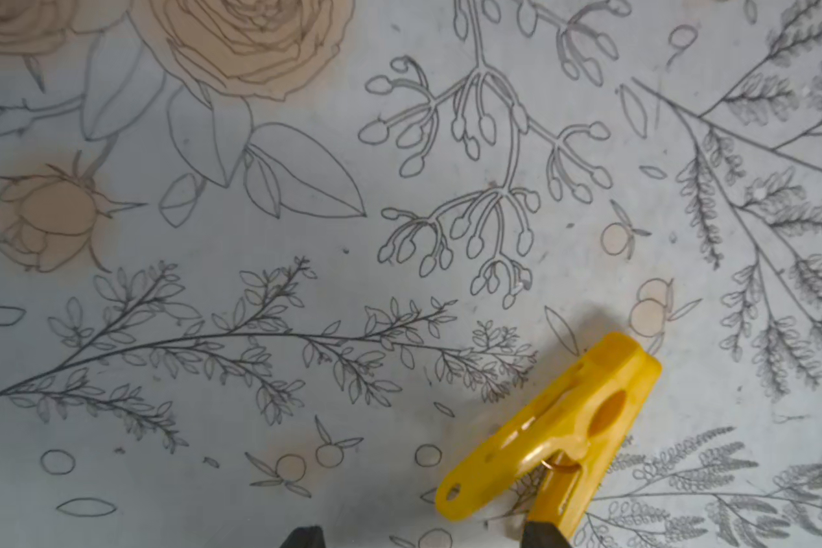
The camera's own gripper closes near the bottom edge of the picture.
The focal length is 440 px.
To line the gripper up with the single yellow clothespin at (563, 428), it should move three centimetres right and two centimetres up.
